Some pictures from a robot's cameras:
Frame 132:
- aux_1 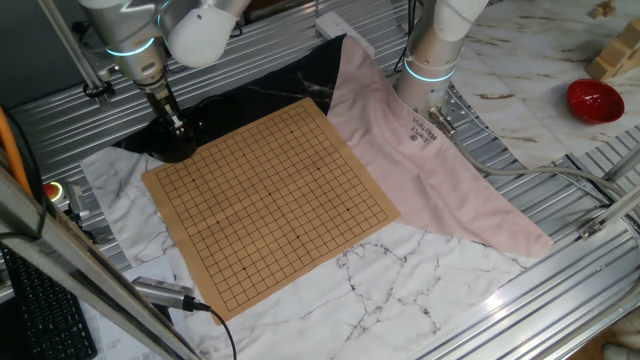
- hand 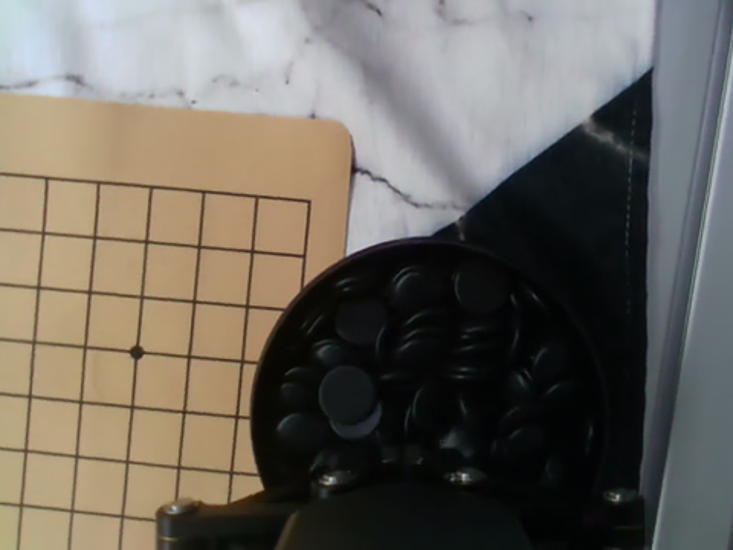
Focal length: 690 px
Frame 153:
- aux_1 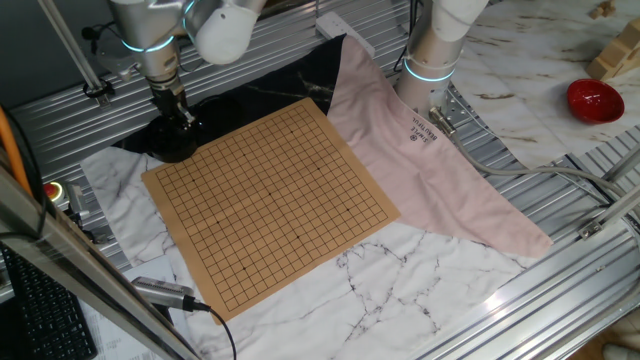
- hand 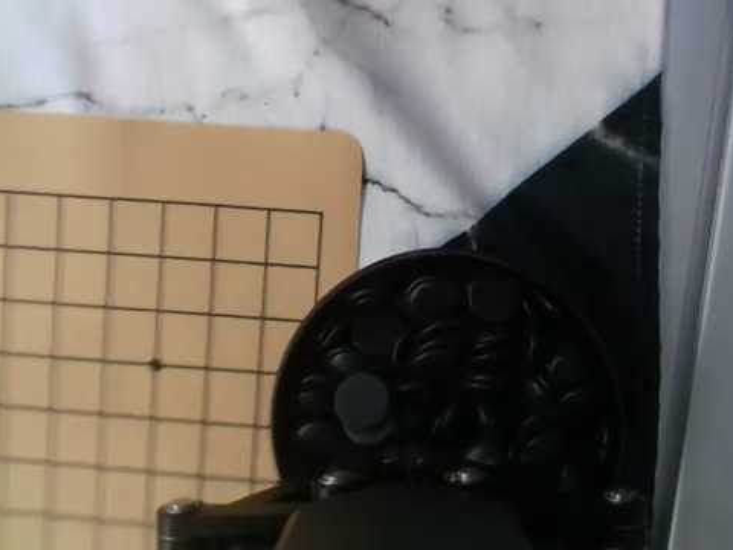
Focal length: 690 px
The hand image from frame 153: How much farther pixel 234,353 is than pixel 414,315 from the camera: 47 mm.
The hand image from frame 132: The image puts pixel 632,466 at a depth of 285 mm.
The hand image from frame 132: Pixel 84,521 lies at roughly 309 mm from the camera.
